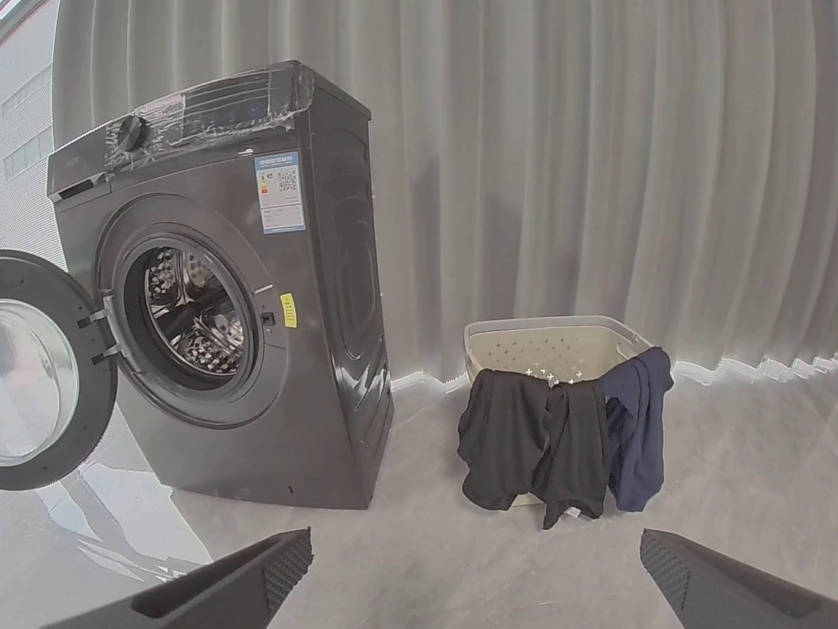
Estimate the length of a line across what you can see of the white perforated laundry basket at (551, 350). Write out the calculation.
Physical size ≈ 41.4 cm
Endpoints: (465, 355), (650, 345)
Apparent size = √((650 − 465)² + (355 − 345)²) = 185 px
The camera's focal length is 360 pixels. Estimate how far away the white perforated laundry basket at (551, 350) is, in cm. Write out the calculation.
Distance from the camera = focal length × physical size ÷ apparent size = 360 × 41.4 ÷ 185 = 80.6 cm
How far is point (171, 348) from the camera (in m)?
0.634
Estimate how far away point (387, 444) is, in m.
0.956
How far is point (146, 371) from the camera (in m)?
0.575
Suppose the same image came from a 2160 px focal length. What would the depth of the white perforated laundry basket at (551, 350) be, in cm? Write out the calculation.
Distance from the camera = focal length × physical size ÷ apparent size = 2160 × 41.4 ÷ 185 = 483.4 cm
